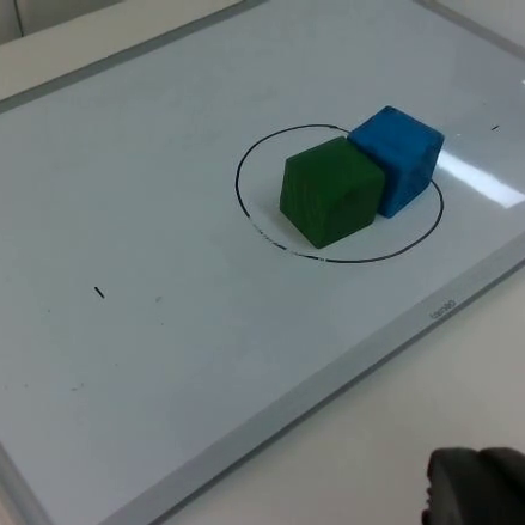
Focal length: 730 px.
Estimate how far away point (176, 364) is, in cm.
46.0
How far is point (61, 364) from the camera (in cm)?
46.2
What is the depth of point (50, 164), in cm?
58.7
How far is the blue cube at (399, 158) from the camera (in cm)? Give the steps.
Physical size ~ 6.4 cm
Edge pixels: (372, 118), (422, 190)
Size in pixels = sqrt((422 - 372)**2 + (190 - 118)**2) = 88 px
Distance = focal length * physical size / size in pixels = 730 * 6.4 / 88 = 53.1 cm
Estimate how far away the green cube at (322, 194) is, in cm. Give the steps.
Physical size ~ 7.2 cm
Edge pixels: (284, 213), (378, 167)
Size in pixels = sqrt((378 - 284)**2 + (213 - 167)**2) = 105 px
Distance = focal length * physical size / size in pixels = 730 * 7.2 / 105 = 50.1 cm
